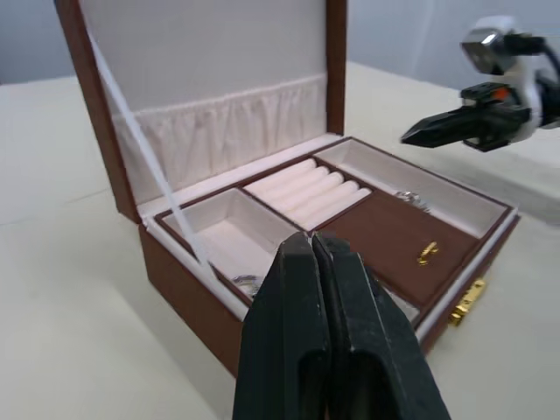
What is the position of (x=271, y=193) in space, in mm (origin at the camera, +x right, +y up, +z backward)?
(-7, 11, -254)

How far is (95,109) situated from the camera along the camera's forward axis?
18.8 centimetres

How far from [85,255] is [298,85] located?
228 millimetres

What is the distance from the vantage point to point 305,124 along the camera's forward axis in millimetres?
330

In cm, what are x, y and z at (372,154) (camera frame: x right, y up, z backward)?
(8.6, 5.1, -32.6)

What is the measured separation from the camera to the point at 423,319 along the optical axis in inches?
6.86

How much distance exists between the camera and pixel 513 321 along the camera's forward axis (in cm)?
25.4

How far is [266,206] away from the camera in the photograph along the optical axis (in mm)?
238

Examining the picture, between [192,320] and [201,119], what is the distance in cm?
13.9

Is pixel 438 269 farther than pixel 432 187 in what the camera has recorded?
No

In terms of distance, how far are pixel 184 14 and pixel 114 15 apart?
0.046m

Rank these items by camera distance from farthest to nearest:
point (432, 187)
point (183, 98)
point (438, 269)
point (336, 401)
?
1. point (432, 187)
2. point (183, 98)
3. point (438, 269)
4. point (336, 401)

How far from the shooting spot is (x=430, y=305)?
18.1cm

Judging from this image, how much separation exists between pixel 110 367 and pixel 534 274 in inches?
13.21

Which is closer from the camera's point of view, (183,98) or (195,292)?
(195,292)

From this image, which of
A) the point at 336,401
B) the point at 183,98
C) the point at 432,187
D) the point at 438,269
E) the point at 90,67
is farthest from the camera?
the point at 432,187

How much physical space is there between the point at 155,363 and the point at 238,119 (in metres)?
0.181

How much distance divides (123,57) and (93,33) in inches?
0.75

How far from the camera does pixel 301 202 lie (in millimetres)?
251

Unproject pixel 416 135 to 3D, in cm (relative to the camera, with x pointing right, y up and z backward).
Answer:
(13.3, 7.3, -33.9)

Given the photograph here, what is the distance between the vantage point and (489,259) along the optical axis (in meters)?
0.231

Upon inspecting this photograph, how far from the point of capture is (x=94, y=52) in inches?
6.89

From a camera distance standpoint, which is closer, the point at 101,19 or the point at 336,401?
the point at 336,401
